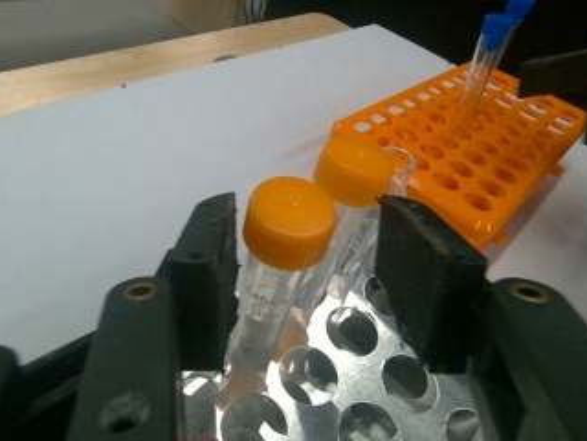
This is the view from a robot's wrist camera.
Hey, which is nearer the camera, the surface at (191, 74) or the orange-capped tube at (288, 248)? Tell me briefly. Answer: The orange-capped tube at (288, 248) is closer.
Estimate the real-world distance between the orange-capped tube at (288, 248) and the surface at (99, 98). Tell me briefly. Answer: They're about 31 cm apart.
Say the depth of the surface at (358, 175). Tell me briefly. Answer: Somewhere near 11 cm.
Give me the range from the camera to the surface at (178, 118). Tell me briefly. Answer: It's 33 cm away.
